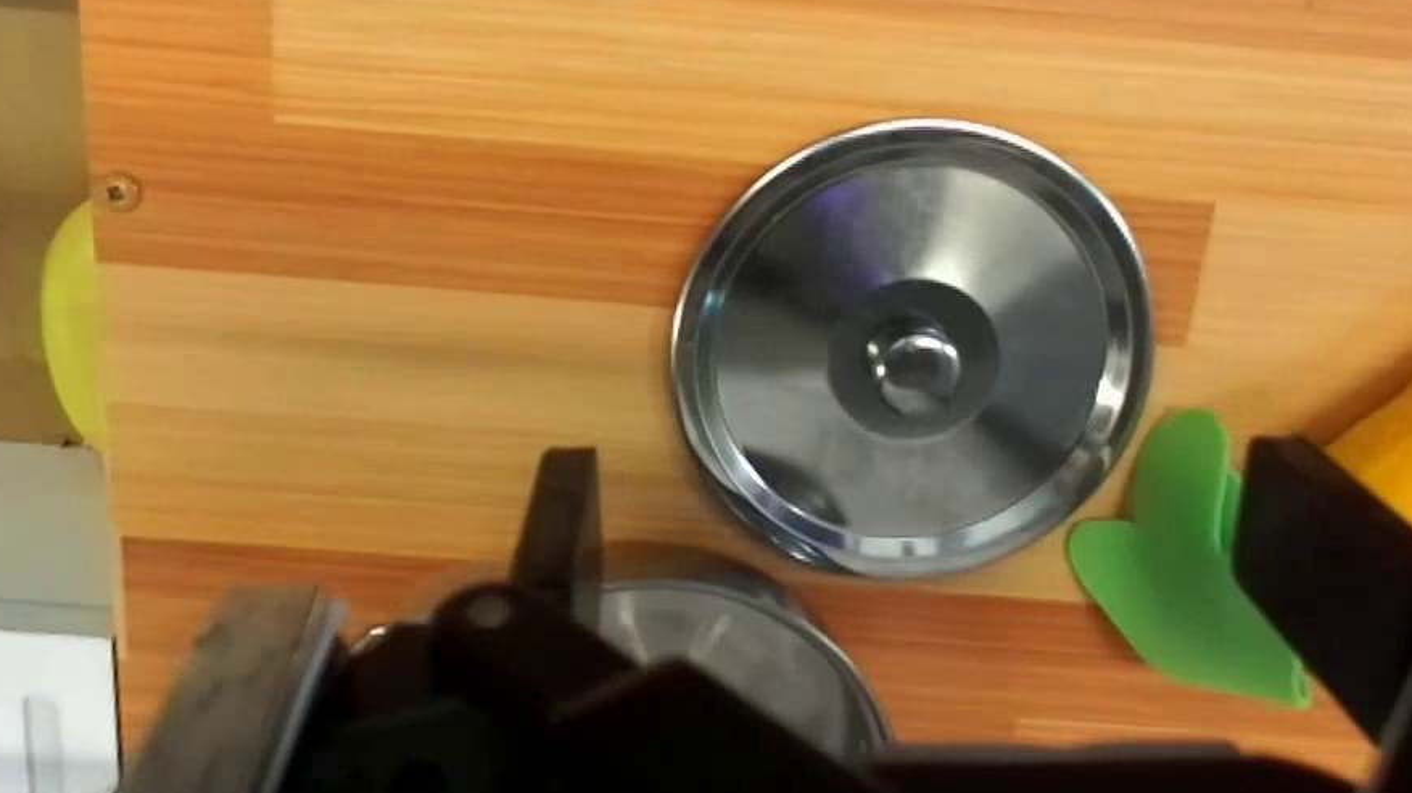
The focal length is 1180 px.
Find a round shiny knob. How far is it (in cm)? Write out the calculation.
Pixel: (913, 359)
Edge pixels: (902, 328), (930, 412)
Apparent span = √((930 - 902)² + (412 - 328)²) = 89 px
Real span ≈ 1.9 cm
Distance from the camera = focal length · real span / apparent span = 1180 · 1.9 / 89 = 25.2 cm
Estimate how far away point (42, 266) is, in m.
0.332
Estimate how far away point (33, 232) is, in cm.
32.8
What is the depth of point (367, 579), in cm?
25.8
